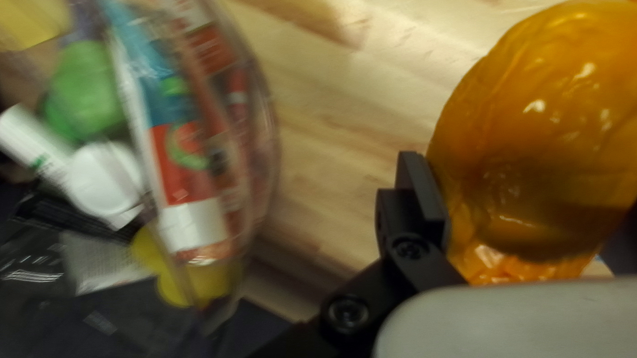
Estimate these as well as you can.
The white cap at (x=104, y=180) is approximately 5.0 centimeters in width.
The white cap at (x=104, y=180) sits 30.4 centimeters from the camera.
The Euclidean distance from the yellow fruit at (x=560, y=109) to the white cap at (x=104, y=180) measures 27.2 centimeters.
